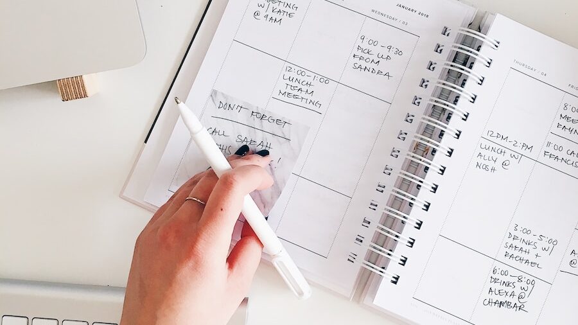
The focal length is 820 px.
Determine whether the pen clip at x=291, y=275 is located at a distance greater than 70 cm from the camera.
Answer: no
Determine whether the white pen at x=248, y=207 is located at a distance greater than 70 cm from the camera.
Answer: no
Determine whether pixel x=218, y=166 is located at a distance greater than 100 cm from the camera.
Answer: no
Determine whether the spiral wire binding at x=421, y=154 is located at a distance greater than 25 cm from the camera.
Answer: yes
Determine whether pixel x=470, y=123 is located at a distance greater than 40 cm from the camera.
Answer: yes
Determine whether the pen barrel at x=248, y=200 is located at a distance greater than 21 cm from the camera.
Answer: yes
